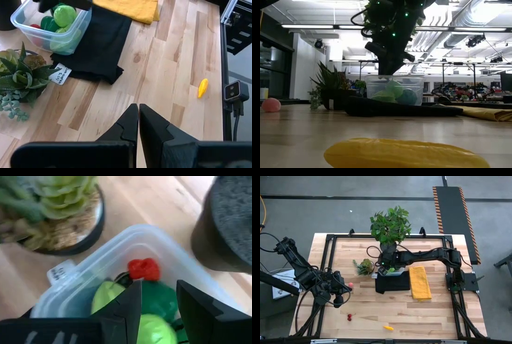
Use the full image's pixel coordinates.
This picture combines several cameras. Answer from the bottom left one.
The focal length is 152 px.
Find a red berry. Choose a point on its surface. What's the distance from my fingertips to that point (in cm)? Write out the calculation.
Where the fingertips would meet: at (161, 285), depth ≈ 10.9 cm
Red berry: at (144, 268), depth ≈ 16.5 cm
Forward = object depth - fingertip depth = 16.5 - 10.9 = 5.6 cm
Right of the fingertips ≈ -1.3 cm
Down from the fingertips ≈ -0.9 cm
Straight-line distance = sqrt(forward^2 + right^2 + down^2) = sqrt(5.6^2 + (-1.3)^2 + (-0.9)^2) = 5.8 cm
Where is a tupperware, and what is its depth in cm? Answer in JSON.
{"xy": [88, 276], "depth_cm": 12.8}
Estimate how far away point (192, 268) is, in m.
0.132
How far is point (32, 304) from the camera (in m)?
0.187
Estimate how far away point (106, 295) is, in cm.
15.7
